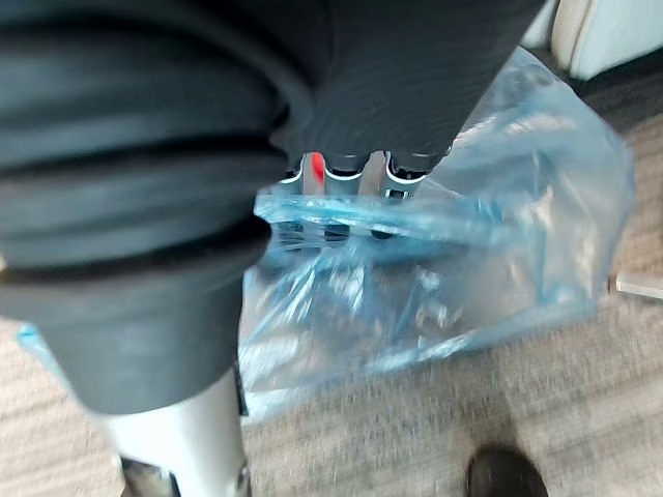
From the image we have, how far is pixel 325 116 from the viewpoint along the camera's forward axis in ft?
0.211

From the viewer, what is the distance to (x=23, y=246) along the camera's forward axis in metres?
0.041

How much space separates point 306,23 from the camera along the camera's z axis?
42 mm

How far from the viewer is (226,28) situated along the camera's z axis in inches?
1.45

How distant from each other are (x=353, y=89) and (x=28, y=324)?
0.065 m

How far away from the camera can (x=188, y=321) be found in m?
0.052

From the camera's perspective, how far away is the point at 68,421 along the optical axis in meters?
0.360

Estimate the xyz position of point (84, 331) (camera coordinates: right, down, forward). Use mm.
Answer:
(-36, 10, 48)

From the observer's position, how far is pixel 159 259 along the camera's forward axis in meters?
0.046

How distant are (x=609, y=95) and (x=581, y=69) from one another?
0.062 metres

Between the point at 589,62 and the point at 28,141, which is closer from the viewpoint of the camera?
the point at 28,141

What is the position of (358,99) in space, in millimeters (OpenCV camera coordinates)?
(7, -32, 61)

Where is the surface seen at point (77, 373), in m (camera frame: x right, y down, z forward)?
(-0.042, 0.019, 0.053)

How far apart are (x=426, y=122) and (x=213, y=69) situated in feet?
0.154

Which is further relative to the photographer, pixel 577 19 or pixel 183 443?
pixel 577 19

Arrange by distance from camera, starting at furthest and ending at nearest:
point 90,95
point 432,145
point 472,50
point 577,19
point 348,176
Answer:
point 577,19 → point 348,176 → point 432,145 → point 472,50 → point 90,95

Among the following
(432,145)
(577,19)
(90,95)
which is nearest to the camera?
(90,95)

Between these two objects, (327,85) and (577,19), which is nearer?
(327,85)

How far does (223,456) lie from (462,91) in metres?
0.090

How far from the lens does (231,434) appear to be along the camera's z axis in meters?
0.069

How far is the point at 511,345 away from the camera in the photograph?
302 millimetres
